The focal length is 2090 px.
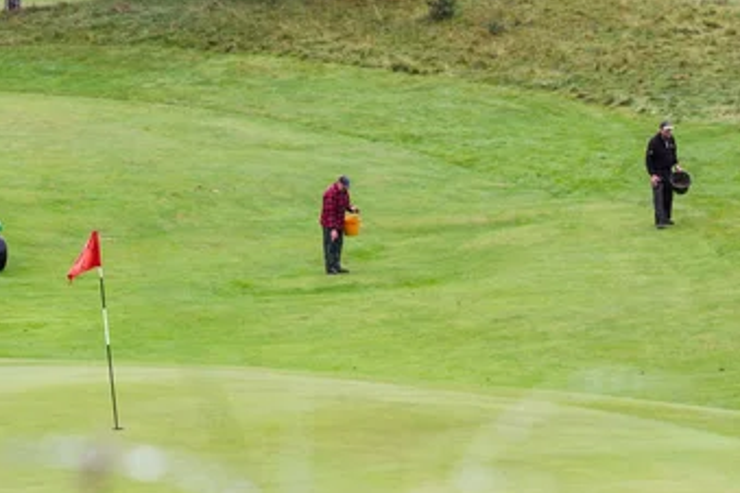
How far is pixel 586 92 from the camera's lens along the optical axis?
59921 millimetres

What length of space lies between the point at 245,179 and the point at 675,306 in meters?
17.9

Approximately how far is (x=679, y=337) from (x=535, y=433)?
15.0 meters

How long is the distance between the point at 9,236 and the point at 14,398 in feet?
86.7

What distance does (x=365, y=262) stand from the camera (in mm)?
40023

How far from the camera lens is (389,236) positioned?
141 ft

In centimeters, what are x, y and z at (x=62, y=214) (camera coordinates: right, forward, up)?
(-654, 4429, 67)

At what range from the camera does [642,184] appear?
159ft

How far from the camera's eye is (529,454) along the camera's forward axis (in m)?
14.4

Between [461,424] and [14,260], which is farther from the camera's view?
[14,260]

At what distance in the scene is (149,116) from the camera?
5657 cm

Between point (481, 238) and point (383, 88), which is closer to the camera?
point (481, 238)

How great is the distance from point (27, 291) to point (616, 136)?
838 inches

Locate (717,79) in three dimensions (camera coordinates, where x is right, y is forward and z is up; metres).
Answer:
(9.94, 60.35, 4.78)

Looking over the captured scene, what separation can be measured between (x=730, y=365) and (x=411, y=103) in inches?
1240

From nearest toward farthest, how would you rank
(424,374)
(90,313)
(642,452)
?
(642,452) < (424,374) < (90,313)

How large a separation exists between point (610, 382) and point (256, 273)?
1320 cm

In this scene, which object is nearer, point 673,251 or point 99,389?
point 99,389

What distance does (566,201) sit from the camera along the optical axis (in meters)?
46.4

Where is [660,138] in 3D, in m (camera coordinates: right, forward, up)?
(5.43, 39.37, 2.02)

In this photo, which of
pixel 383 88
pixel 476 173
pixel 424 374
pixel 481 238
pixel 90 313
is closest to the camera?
pixel 424 374

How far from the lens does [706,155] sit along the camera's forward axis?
50.5 m

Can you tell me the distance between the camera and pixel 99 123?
54.8 metres
